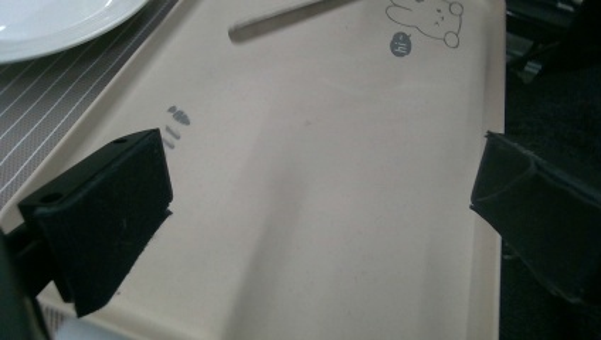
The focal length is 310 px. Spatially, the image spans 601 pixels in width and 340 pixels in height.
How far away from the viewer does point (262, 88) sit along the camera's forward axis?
8.98 inches

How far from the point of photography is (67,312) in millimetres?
154

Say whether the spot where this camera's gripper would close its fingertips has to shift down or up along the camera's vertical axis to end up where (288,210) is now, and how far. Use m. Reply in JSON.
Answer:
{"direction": "down", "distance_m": 0.029}

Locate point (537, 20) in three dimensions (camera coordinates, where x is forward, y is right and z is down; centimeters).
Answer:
(66.2, 51.5, -32.5)

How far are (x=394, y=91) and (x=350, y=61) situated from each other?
43mm

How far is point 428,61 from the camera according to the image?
0.26 m

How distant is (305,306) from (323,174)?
0.263ft

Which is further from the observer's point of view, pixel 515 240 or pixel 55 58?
pixel 55 58

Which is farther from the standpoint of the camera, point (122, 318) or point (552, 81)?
point (552, 81)

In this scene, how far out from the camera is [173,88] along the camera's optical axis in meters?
0.22

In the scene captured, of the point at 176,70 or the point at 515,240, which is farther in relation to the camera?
the point at 176,70

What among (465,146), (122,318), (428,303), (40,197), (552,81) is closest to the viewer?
(40,197)

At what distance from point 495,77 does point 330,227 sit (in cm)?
19.1

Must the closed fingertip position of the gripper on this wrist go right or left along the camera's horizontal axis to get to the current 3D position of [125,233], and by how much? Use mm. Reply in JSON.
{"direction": "left", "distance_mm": 45}

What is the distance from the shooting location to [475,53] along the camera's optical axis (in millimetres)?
270

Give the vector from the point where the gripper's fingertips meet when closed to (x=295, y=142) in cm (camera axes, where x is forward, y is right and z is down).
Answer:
(10.3, -0.8, -1.4)

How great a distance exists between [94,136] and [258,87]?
114 mm

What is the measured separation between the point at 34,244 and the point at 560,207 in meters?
0.10

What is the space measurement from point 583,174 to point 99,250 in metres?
0.10

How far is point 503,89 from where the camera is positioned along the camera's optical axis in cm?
23.8

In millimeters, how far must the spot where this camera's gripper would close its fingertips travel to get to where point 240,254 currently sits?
93

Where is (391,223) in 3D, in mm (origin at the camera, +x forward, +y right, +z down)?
(191, 57, 33)

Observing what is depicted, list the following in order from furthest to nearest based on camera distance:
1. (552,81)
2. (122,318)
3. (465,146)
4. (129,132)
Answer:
(552,81), (465,146), (129,132), (122,318)

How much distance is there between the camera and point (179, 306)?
0.522ft

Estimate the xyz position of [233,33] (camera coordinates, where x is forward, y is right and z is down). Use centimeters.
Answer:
(25.0, -5.5, -11.2)

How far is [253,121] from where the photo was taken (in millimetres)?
215

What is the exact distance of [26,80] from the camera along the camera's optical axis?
0.704 ft
